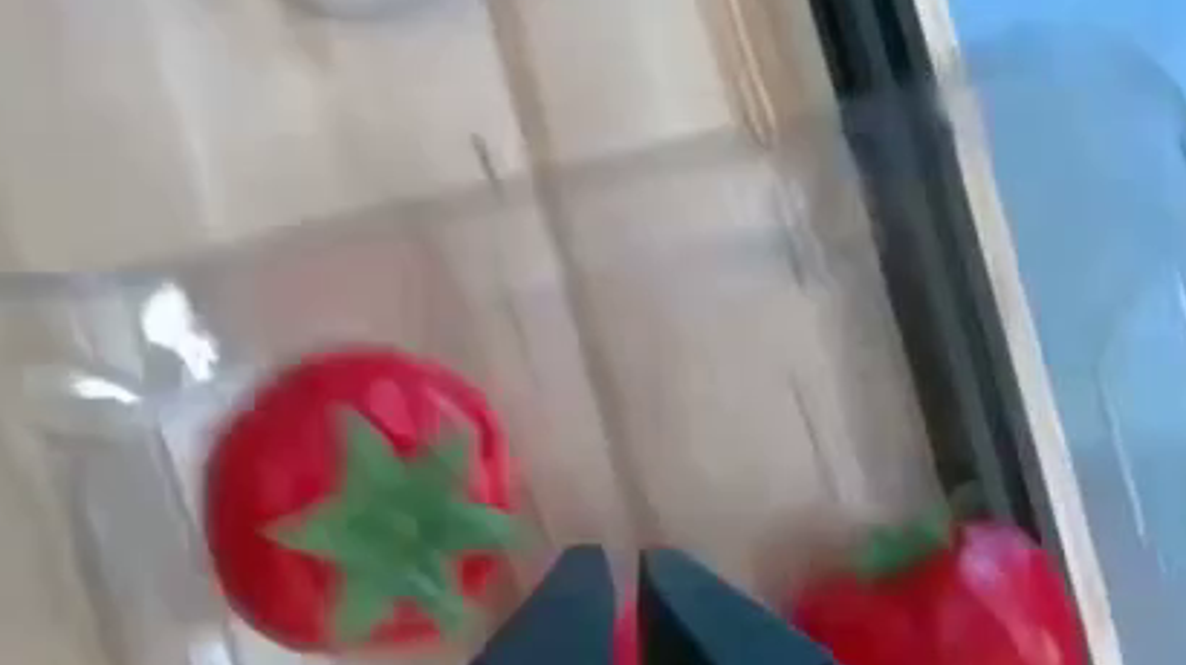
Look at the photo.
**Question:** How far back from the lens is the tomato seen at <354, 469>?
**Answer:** Roughly 0.186 m.

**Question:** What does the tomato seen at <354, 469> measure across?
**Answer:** Roughly 0.062 m.

